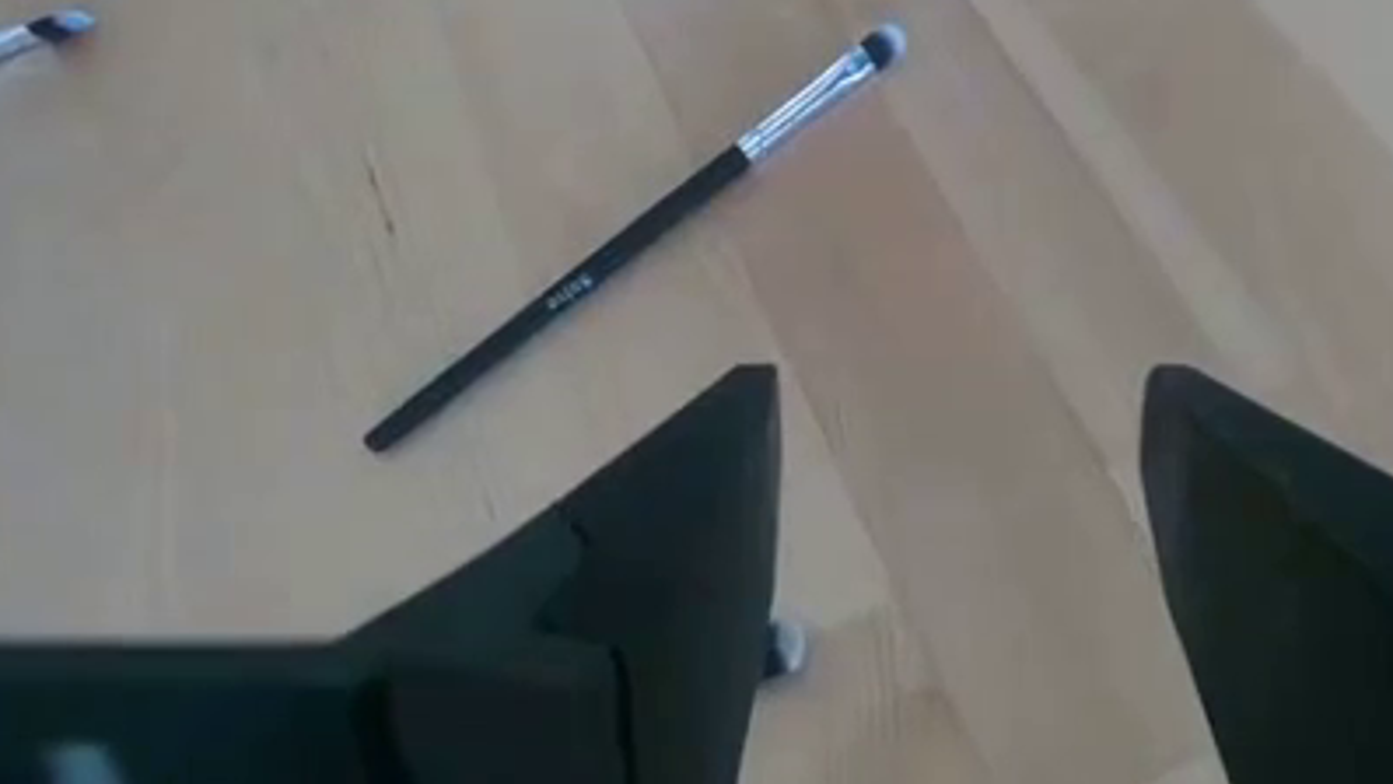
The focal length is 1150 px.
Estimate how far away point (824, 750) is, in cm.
20.4
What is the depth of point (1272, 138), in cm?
26.0
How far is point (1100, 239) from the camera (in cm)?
25.1
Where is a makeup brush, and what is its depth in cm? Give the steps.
Position in the image: (876, 50)
Edges: (367, 444), (902, 32)
Apparent size = √((902 - 367)² + (444 - 32)²) = 675 px
Real size ≈ 15.6 cm
Distance = focal length × real size / apparent size = 1150 × 15.6 / 675 = 26.6 cm
